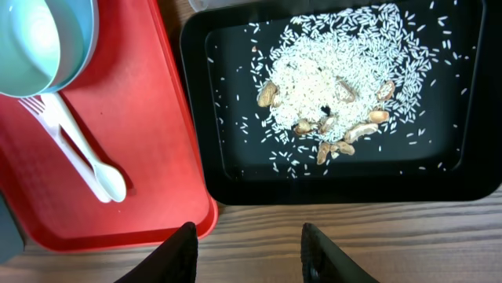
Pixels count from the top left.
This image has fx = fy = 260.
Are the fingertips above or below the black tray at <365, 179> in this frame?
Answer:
below
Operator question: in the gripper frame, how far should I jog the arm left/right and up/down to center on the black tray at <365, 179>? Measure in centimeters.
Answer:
right: 12.4 centimetres, down: 7.9 centimetres
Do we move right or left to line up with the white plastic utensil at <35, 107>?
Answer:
left
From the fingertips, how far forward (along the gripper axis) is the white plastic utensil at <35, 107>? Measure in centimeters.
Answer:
~22.0 centimetres
